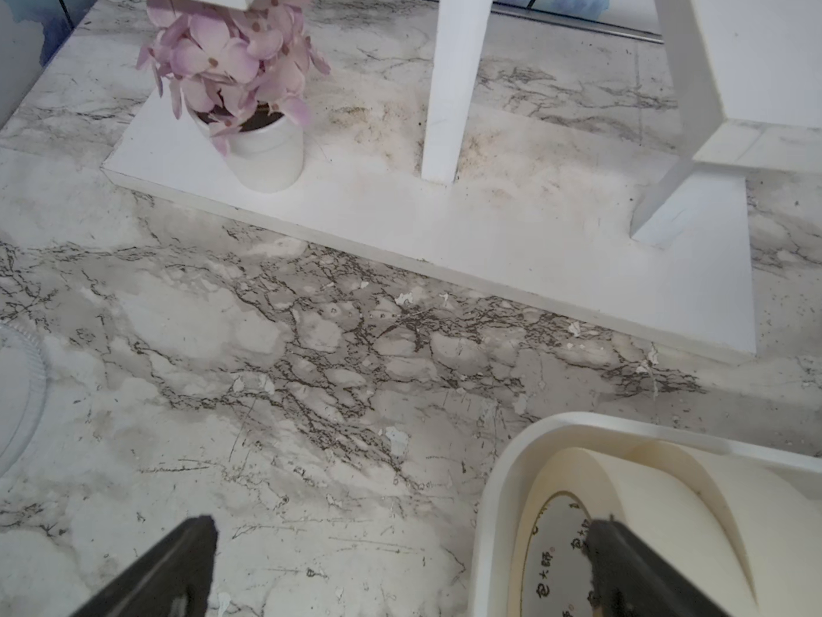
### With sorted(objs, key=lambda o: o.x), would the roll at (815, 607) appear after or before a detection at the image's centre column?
after

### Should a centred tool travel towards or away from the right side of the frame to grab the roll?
towards

